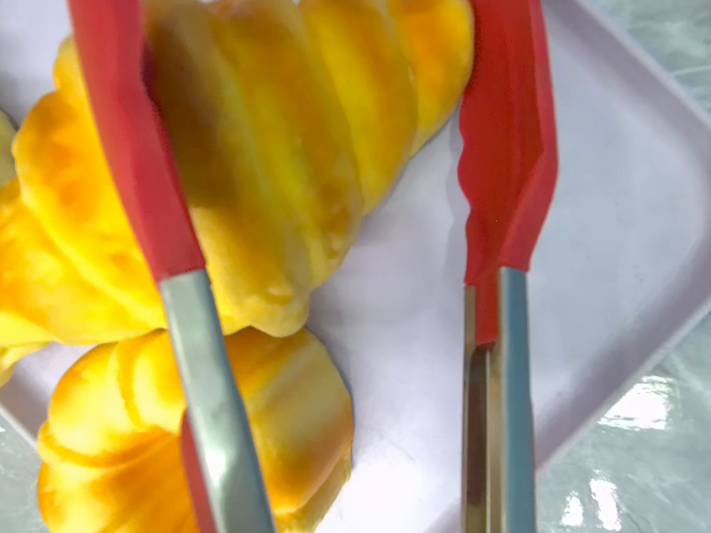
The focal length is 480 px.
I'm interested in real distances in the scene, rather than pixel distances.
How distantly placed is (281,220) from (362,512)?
0.110m

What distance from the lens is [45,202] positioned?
0.111 metres

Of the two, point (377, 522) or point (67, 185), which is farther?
point (377, 522)

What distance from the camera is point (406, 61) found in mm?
118

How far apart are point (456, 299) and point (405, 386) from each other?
33 millimetres

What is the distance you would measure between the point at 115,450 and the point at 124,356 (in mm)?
26

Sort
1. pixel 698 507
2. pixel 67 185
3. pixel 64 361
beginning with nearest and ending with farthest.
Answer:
pixel 67 185 → pixel 698 507 → pixel 64 361

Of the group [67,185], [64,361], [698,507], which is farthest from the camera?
[64,361]

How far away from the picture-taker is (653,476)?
14.5 centimetres

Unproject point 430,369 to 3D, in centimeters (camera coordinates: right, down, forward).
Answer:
(2.6, 3.3, 15.7)

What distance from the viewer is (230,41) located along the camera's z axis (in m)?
0.107

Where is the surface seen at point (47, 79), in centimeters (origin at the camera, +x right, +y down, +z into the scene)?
(-10.7, -6.0, 18.1)

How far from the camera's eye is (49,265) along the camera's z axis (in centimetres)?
11.7

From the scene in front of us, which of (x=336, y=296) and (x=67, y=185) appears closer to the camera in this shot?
(x=67, y=185)

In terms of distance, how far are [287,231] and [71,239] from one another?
48 millimetres

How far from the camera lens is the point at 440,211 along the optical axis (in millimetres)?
152

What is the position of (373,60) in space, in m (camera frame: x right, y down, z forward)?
(0.005, -0.045, 0.114)

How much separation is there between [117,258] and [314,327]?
0.226ft

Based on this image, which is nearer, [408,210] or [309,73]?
[309,73]

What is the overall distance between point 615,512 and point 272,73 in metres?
0.162

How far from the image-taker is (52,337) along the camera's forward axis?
0.411ft

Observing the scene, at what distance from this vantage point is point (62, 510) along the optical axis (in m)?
0.140

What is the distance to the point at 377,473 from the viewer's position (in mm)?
164
